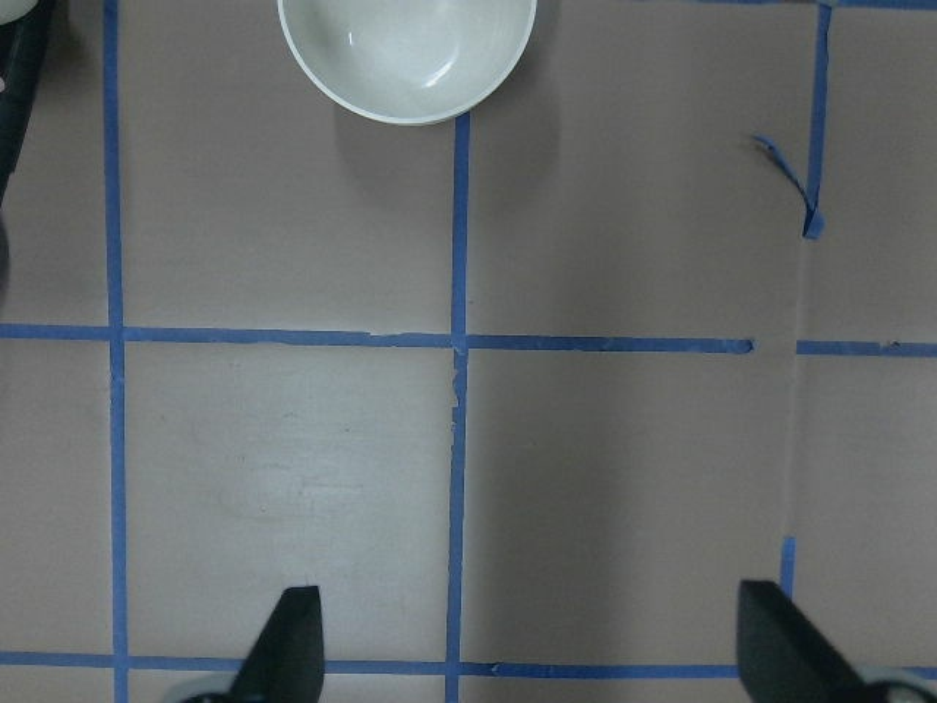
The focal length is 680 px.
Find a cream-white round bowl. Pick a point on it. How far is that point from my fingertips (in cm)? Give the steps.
Where the fingertips would meet: pixel (525, 597), depth ≈ 16.0 cm
Cream-white round bowl: pixel (401, 62), depth ≈ 45.7 cm
Ahead = object depth - fingertip depth = 45.7 - 16.0 = 29.7 cm
Right of the fingertips ≈ -6.0 cm
Down from the fingertips ≈ -25.4 cm
Distance = sqrt(ahead^2 + right^2 + down^2) = sqrt(29.7^2 + (-6.0)^2 + (-25.4)^2) = 39.5 cm
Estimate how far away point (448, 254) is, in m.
0.474
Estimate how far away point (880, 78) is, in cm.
46.7
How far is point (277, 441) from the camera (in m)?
0.484
